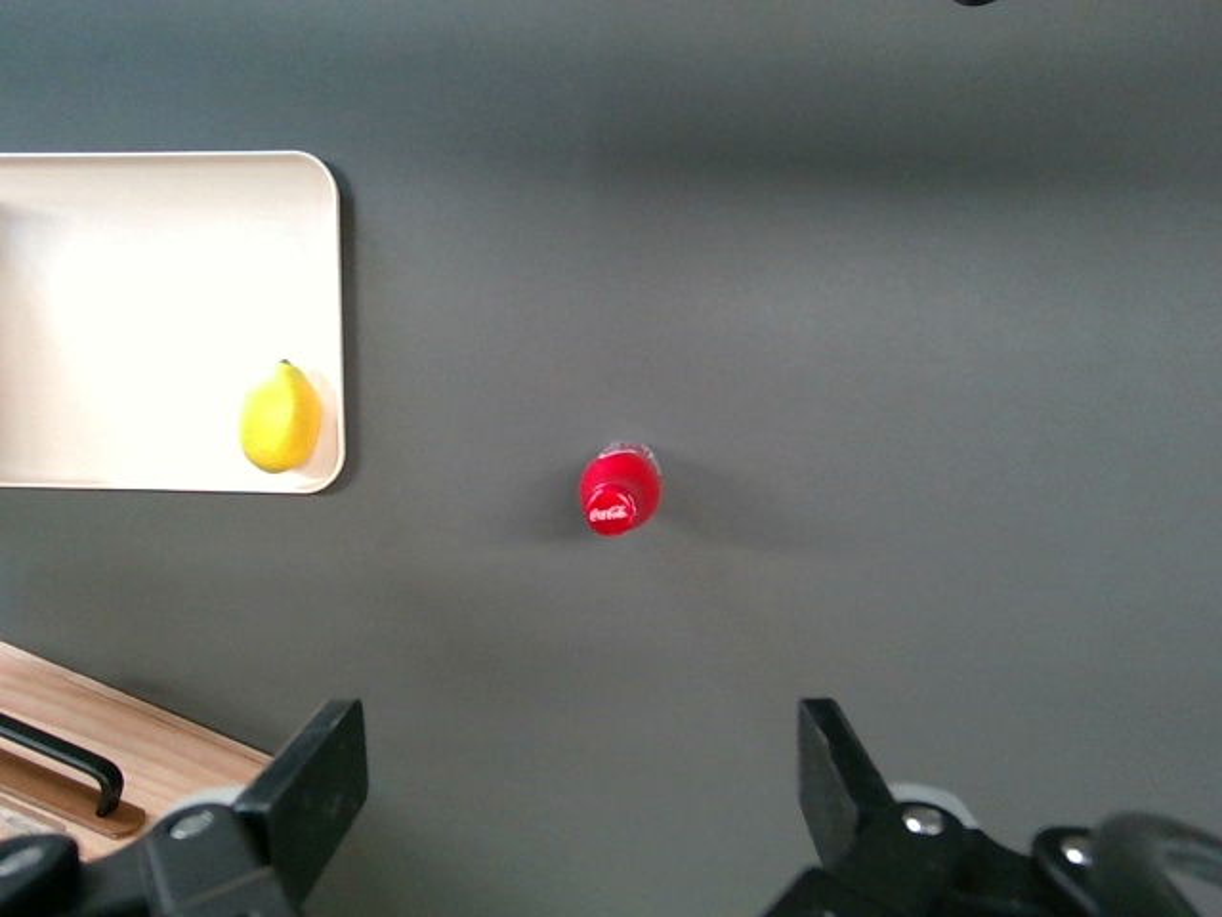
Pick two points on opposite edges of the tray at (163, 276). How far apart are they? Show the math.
Real size ≈ 26.7 cm
Opposite edges: (172, 153), (172, 490)
Size in the image = 490 - 153 = 337 px
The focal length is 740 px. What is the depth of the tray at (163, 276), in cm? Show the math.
Distance = focal length × real size / size in the image = 740 × 26.7 / 337 = 58.6 cm
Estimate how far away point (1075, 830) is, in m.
0.09
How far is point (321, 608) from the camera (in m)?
0.60
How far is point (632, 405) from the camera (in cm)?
57.1
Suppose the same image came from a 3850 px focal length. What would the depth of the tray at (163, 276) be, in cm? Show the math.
Distance = focal length × real size / size in the image = 3850 × 26.7 / 337 = 305.0 cm
